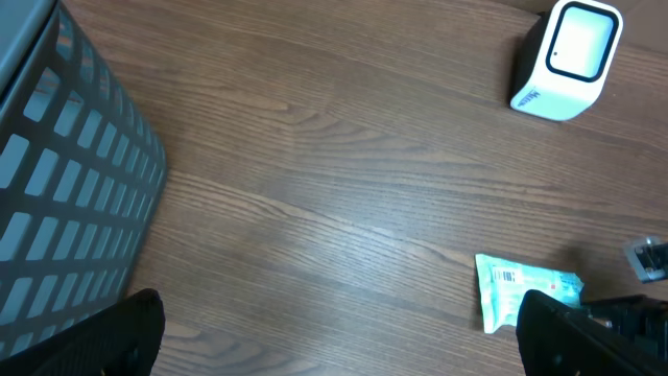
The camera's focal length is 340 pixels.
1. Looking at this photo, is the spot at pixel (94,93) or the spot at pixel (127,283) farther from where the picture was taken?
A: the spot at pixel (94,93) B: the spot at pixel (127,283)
B
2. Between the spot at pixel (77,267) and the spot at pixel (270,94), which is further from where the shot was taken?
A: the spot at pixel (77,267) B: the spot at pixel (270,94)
B
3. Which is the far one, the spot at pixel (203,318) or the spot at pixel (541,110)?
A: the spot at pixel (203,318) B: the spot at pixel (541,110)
B
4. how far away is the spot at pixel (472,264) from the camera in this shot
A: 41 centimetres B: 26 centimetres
A
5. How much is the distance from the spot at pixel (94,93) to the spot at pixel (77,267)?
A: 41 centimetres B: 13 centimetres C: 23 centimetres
B
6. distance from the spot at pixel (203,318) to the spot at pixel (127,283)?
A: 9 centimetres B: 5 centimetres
A
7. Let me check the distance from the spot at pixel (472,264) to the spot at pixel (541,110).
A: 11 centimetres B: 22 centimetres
B
